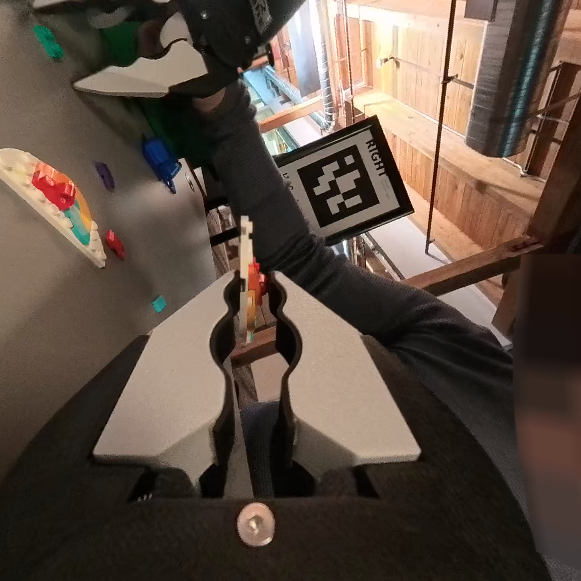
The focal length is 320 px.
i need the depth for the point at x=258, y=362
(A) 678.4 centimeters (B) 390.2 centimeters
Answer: (B)
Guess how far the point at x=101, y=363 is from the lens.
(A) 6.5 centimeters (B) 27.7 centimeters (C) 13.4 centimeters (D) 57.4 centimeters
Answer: (C)
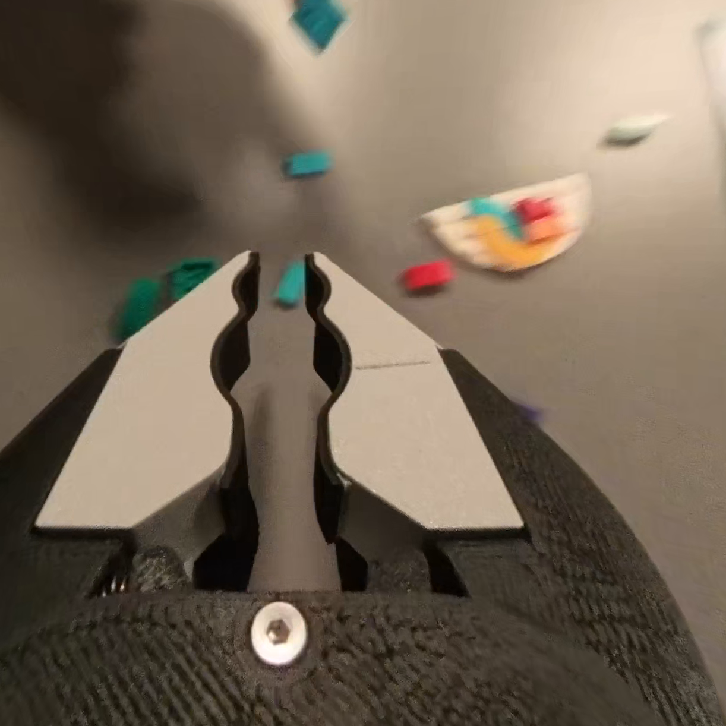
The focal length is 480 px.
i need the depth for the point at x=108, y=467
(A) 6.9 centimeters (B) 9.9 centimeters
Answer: (A)
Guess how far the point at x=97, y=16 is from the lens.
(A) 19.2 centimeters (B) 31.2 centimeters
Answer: (A)
